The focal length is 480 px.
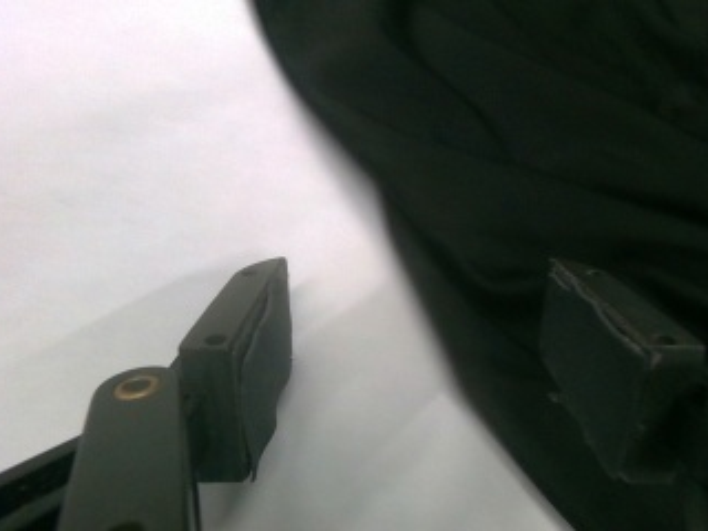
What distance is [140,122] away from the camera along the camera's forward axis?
0.13 meters

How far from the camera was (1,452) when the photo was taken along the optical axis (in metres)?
0.09

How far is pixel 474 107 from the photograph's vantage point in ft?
0.49

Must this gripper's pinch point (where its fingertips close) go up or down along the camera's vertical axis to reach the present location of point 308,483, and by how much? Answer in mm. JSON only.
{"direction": "down", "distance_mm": 38}

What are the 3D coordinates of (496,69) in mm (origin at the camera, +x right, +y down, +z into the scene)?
(48, -66, 160)

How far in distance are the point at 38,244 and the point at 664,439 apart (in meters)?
0.12

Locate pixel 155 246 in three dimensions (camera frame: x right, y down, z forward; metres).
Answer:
(-0.046, -0.004, 0.113)

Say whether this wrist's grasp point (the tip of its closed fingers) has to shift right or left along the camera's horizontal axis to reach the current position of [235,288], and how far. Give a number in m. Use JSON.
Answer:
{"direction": "left", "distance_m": 0.034}

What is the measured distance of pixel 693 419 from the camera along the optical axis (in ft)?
0.21

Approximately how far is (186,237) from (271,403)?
0.05 meters

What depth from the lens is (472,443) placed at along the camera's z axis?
9.7cm

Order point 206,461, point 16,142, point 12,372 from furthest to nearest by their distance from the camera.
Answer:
1. point 16,142
2. point 12,372
3. point 206,461

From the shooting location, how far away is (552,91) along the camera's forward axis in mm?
163

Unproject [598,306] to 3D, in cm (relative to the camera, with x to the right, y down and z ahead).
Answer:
(4.0, 0.7, 7.8)

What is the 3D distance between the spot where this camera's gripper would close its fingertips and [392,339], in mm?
12

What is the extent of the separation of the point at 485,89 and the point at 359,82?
4.5cm

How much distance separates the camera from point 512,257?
120 mm

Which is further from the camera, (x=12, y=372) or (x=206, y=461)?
(x=12, y=372)

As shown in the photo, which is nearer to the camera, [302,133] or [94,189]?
[94,189]

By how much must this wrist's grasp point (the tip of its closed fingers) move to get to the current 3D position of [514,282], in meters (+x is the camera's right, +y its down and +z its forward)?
(0.025, -0.004, 0.002)

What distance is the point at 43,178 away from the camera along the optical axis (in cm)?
11.4

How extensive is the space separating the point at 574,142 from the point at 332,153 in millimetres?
87

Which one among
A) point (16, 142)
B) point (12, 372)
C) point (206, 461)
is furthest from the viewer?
point (16, 142)

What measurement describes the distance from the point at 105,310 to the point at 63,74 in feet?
0.22

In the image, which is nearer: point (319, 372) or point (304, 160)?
point (319, 372)

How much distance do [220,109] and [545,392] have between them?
0.11 metres

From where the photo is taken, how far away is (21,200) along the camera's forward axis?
11.0 cm
